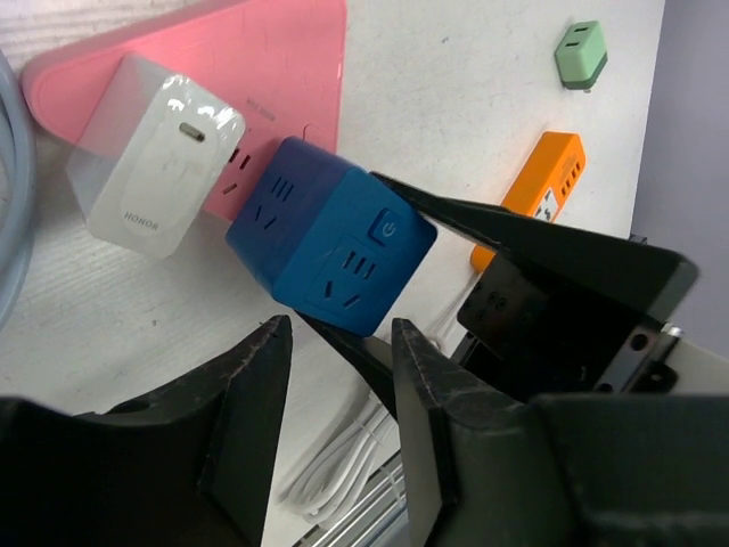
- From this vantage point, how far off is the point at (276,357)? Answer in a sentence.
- The range from the camera to the point at (276,357) is 124 millimeters.
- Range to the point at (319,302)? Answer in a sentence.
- The range from the camera to the point at (319,302) is 180 millimeters.
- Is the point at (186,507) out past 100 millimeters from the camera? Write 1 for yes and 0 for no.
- 0
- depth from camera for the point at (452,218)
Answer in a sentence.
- The camera is separated from the point at (452,218) by 177 millimeters.
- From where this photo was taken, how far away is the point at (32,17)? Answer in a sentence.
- The point at (32,17) appears at a camera distance of 170 millimeters.
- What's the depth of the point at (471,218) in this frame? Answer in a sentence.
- In camera coordinates, the point at (471,218) has a depth of 175 millimeters.
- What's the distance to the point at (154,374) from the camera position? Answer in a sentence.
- The point at (154,374) has a depth from the camera of 246 millimeters.
